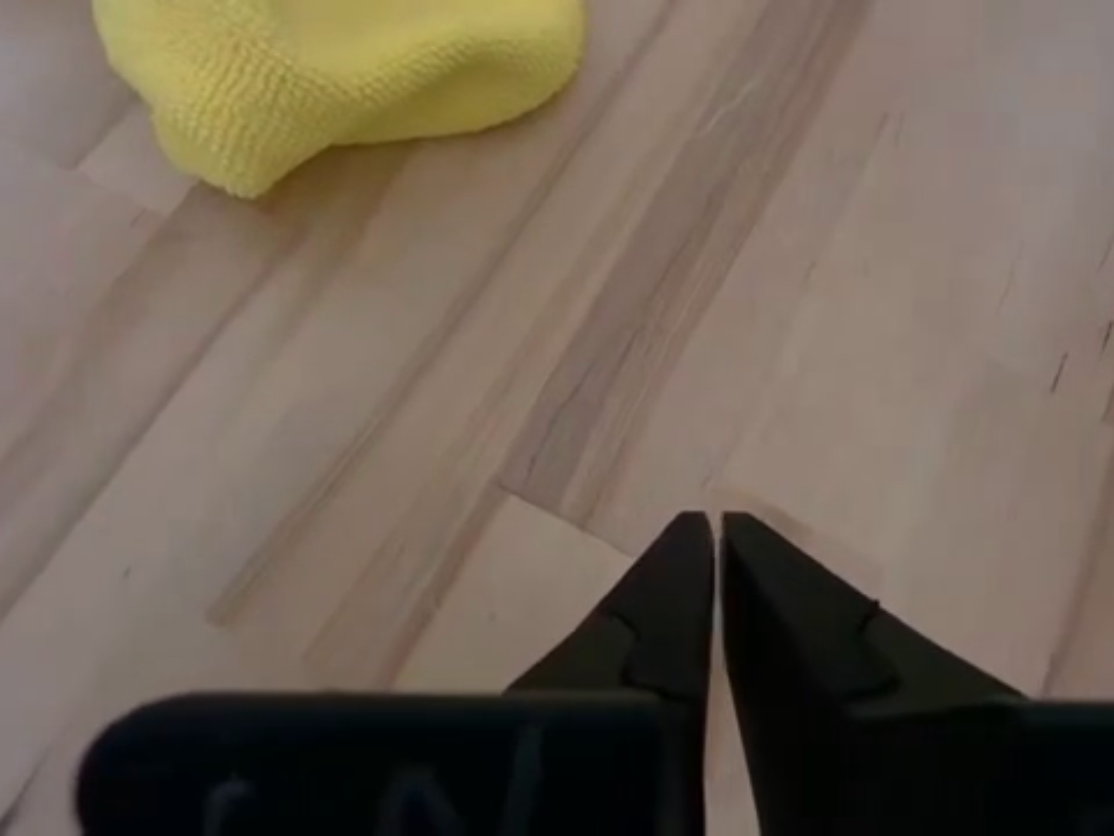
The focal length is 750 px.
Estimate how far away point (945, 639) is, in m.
0.176
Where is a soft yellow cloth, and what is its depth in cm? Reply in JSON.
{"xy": [275, 80], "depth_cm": 13.5}
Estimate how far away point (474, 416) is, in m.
0.170
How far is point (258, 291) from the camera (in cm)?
16.7
